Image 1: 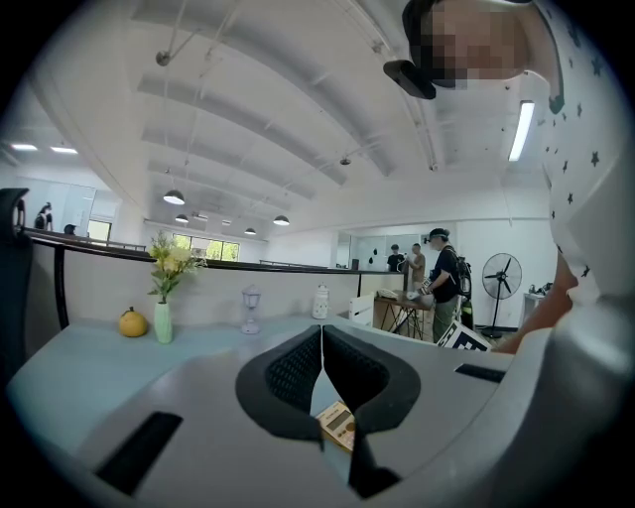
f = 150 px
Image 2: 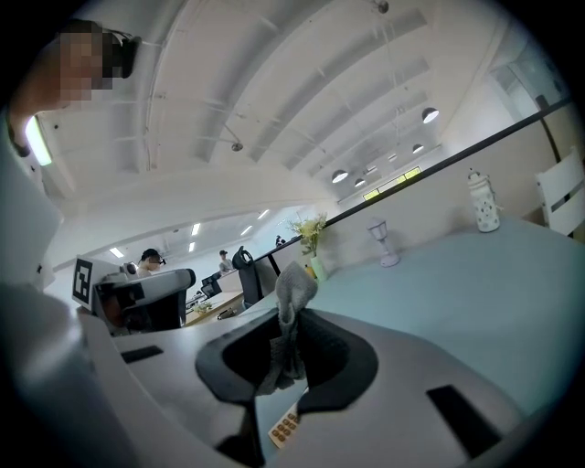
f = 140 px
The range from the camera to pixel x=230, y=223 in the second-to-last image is 519 cm.
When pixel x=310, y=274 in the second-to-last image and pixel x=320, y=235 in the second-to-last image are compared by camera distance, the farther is pixel x=320, y=235 in the second-to-last image.
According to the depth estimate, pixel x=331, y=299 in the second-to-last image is 104 cm from the camera.
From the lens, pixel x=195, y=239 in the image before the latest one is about 437 cm away.
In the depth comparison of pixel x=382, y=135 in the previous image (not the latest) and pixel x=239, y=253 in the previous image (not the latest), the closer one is pixel x=382, y=135 in the previous image (not the latest).
